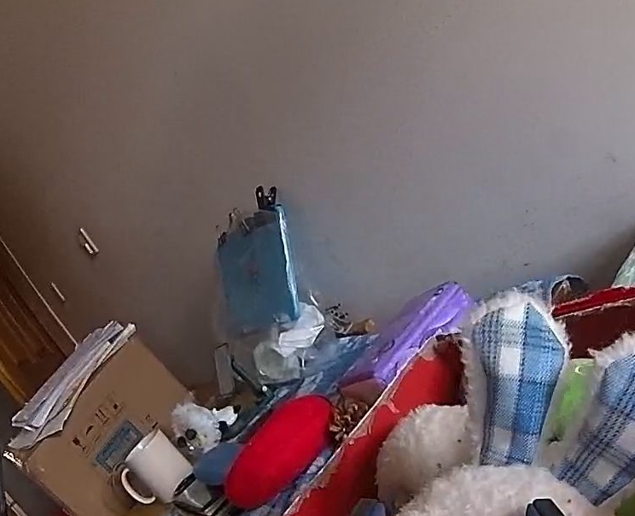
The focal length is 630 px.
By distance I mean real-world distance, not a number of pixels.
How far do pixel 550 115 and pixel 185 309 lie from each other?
1.060 meters

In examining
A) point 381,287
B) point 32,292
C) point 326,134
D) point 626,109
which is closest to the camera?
point 626,109

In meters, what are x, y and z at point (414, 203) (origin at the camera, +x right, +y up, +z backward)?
(0.131, 0.075, -0.867)

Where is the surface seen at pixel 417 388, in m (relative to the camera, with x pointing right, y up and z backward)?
(0.051, -0.067, -0.320)

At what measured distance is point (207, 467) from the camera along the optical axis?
0.768m

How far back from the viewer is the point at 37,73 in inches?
55.60

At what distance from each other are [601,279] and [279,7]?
1.834 ft

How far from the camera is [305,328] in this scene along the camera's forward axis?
1.010 metres

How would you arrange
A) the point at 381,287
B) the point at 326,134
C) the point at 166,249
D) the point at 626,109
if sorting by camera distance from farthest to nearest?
1. the point at 166,249
2. the point at 381,287
3. the point at 326,134
4. the point at 626,109

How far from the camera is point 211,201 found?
3.913 feet

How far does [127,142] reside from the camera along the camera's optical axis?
1.291 meters

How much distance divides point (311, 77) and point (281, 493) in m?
0.545

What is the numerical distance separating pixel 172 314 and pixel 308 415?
987 millimetres

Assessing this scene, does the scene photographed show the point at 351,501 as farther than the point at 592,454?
Yes

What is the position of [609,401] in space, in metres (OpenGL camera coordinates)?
(0.078, -0.038, -0.154)

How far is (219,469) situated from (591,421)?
65.0 cm

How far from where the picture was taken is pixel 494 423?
0.506 ft

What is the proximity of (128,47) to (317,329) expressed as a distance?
63.0 cm

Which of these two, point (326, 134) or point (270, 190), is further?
point (270, 190)

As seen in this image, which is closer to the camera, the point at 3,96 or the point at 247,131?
the point at 247,131

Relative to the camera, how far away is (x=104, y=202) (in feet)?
4.966

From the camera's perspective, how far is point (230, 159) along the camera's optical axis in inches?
42.76

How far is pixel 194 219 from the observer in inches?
49.93
